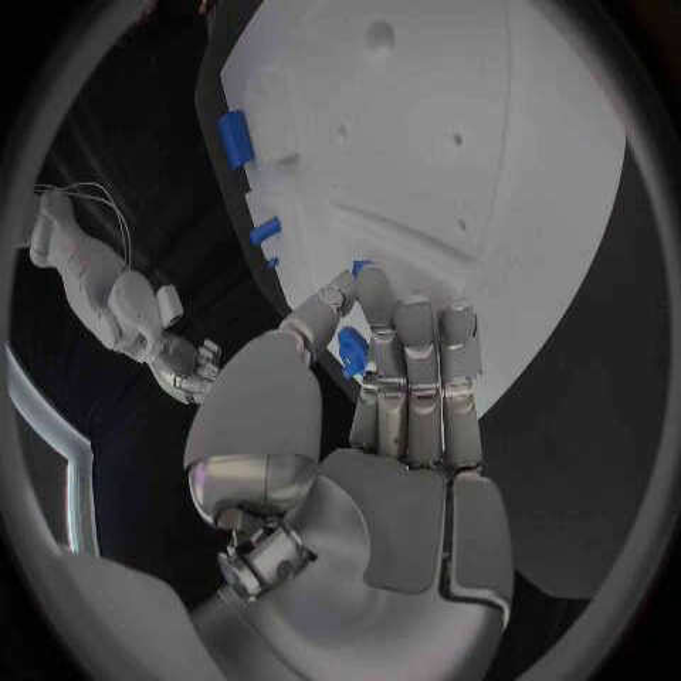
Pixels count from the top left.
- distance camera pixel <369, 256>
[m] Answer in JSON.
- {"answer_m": 0.131}
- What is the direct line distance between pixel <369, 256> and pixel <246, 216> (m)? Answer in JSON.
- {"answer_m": 0.342}
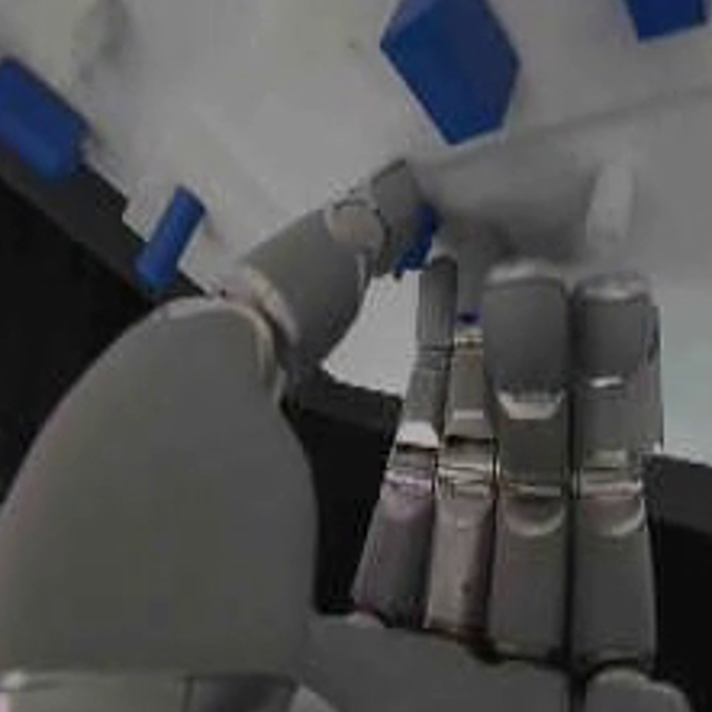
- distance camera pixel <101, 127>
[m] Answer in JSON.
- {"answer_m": 0.192}
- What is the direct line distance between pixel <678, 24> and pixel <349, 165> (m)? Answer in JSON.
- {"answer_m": 0.099}
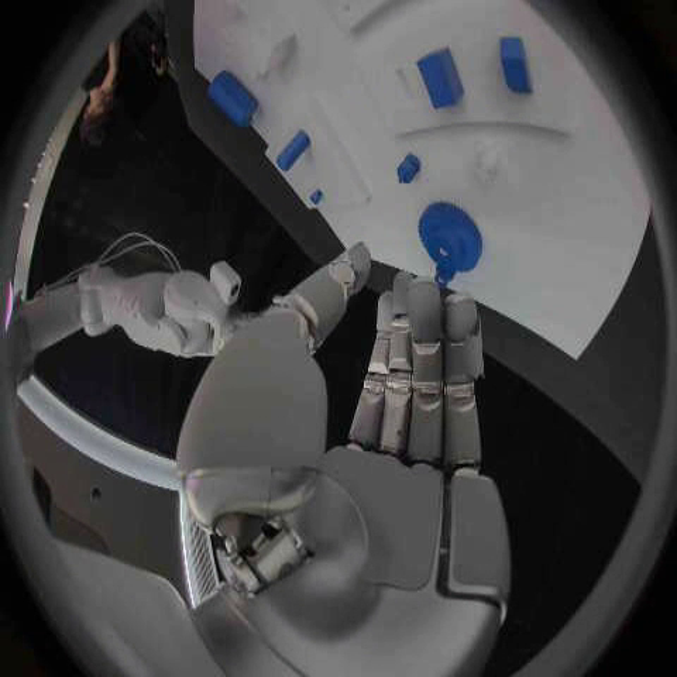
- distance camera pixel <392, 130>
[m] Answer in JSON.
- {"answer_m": 0.101}
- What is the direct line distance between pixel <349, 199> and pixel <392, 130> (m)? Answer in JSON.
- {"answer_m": 0.106}
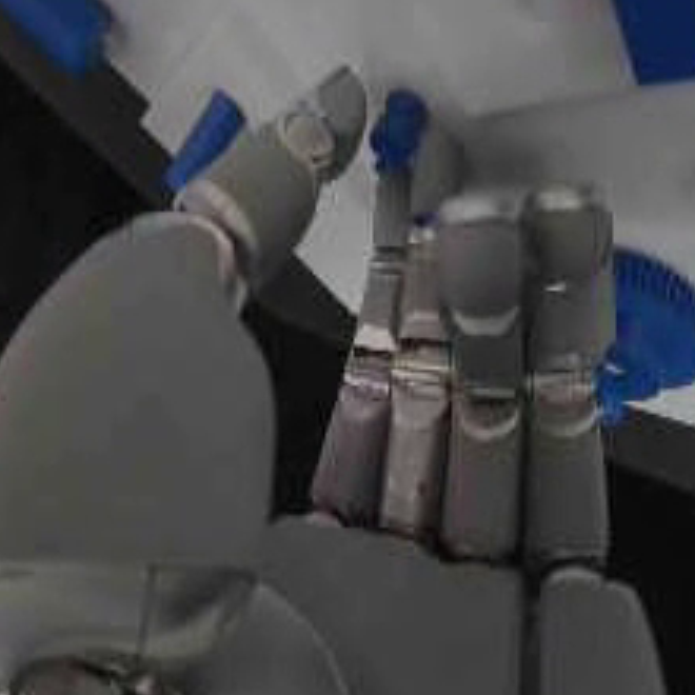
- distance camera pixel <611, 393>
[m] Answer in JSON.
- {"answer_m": 0.150}
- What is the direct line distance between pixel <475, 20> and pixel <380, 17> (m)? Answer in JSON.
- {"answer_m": 0.028}
